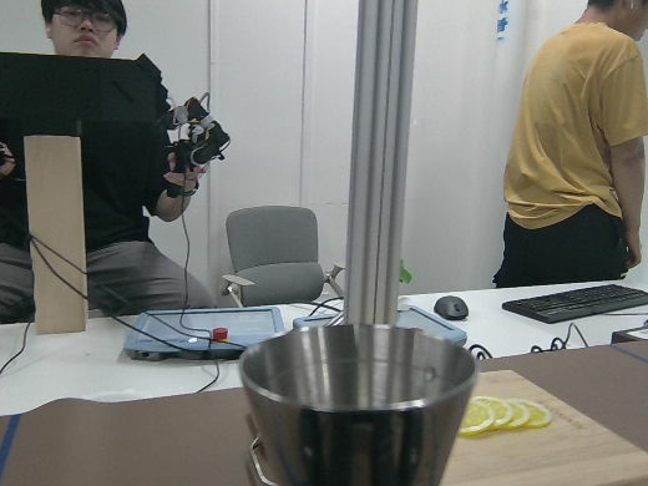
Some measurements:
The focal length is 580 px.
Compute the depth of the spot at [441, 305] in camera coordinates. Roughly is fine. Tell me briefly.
About 138 cm.

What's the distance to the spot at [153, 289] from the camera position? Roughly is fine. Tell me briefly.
The spot at [153, 289] sits about 143 cm away.

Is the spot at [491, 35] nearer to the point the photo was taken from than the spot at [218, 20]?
no

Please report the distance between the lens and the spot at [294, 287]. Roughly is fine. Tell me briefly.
245 cm.

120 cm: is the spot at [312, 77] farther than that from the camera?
yes

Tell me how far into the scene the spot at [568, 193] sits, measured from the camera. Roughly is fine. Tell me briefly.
Around 179 cm.

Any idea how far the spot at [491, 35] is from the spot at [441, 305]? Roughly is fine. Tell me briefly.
That's roughly 196 cm.

